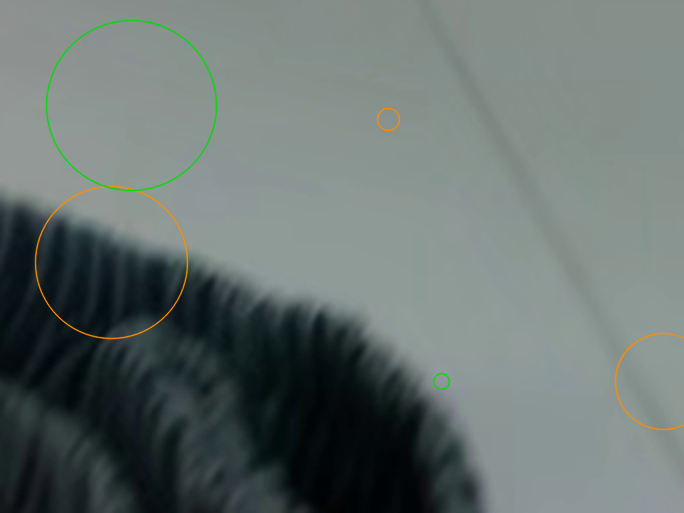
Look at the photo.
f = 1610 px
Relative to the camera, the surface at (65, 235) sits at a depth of 290mm.
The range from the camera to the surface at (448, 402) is 387mm.
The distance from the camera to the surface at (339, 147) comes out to 447mm.
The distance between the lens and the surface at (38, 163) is 389mm.
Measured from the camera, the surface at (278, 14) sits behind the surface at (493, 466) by 109mm.
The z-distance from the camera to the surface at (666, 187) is 504mm.
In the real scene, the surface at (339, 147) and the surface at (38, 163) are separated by 92mm, point to point.
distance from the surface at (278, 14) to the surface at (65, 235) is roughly 209mm
